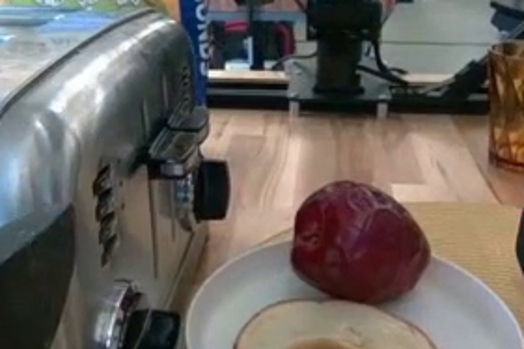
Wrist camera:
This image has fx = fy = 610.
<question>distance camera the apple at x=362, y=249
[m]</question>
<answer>0.35 m</answer>
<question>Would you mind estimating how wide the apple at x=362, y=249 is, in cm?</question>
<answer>8 cm</answer>
